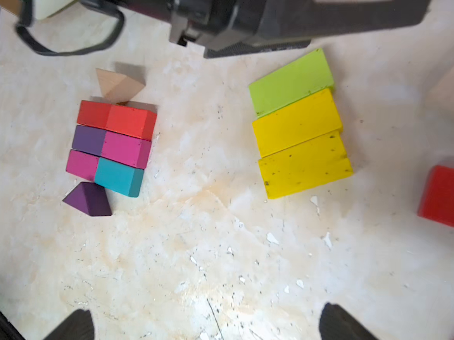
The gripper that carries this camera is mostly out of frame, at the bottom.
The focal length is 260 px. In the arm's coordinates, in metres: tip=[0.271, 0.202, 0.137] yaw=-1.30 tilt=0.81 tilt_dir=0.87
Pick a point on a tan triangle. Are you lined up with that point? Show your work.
Tan triangle: pixel (120, 84)
Where the gripper would land, going straight down: (289, 271)
Error right in the image ≈ -0.161 m
Error up in the image ≈ 0.170 m
Image right, in the arm's axes = (cos(yaw), sin(yaw)) = (cos(-1.30), sin(-1.30)) = (0.267, -0.964)
Image up, in the arm's axes = (-sin(yaw), cos(yaw)) = (0.964, 0.267)
Move = error right × image right + error up × image up = -0.161 × (0.267, -0.964) + 0.170 × (0.964, 0.267) = (0.121, 0.201) m
Goal = tip + move = (0.271, 0.202) + (0.121, 0.201) = (0.392, 0.403) m
Distance to move = √(0.121² + 0.201²) = 0.235 m
Lined up (within 0.02 m)? 0.235 ≥ 0.02, so no
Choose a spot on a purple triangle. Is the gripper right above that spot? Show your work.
Purple triangle: pixel (88, 201)
Where the gripper would land, going straight down: (289, 271)
Error right in the image ≈ -0.206 m
Error up in the image ≈ 0.054 m
Image right, in the arm's axes = (cos(yaw), sin(yaw)) = (cos(-1.30), sin(-1.30)) = (0.267, -0.964)
Image up, in the arm's axes = (-sin(yaw), cos(yaw)) = (0.964, 0.267)
Move = error right × image right + error up × image up = -0.206 × (0.267, -0.964) + 0.054 × (0.964, 0.267) = (-0.003, 0.213) m
Goal = tip + move = (0.271, 0.202) + (-0.003, 0.213) = (0.268, 0.415) m
Distance to move = √((-0.003)² + 0.213²) = 0.213 m
Lined up (within 0.02 m)? 0.213 ≥ 0.02, so no
